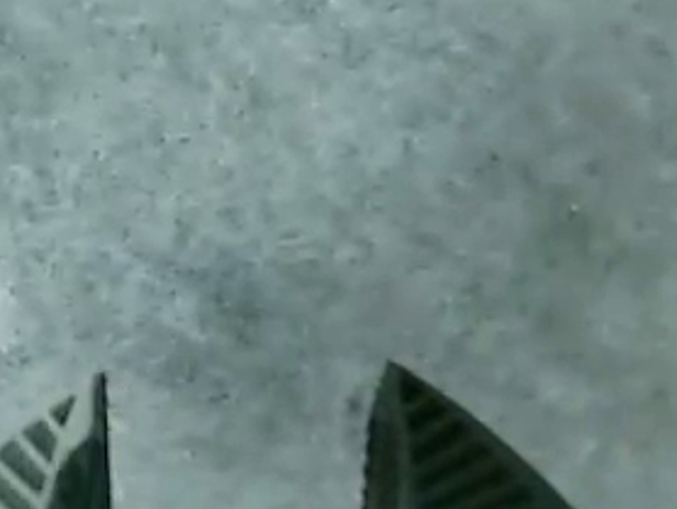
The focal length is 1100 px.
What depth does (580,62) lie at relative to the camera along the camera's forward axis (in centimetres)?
15.4

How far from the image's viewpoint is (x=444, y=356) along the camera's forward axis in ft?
0.521

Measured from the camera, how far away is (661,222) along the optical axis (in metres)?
0.161

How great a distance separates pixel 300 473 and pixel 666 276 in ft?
0.192

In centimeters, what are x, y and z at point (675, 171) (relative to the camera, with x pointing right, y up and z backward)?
(4.6, 1.2, -16.0)

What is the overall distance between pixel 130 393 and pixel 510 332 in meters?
0.054

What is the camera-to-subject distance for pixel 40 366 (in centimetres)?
14.7

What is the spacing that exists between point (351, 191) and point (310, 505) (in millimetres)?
46

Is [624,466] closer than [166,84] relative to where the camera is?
No

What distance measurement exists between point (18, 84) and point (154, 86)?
18 millimetres

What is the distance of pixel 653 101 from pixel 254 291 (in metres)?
0.060

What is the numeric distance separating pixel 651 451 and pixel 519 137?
5.1 centimetres

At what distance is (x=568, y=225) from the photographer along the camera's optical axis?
159mm

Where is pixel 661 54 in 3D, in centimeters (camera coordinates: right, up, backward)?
(4.3, 2.7, -15.6)

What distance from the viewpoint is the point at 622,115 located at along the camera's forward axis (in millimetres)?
157

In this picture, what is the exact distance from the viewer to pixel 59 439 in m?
0.113

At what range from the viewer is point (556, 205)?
0.158 metres

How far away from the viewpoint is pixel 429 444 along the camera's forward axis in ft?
0.380

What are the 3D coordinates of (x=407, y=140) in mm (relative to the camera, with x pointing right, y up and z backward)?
(9, 15, -151)

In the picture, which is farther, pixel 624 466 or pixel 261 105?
pixel 624 466
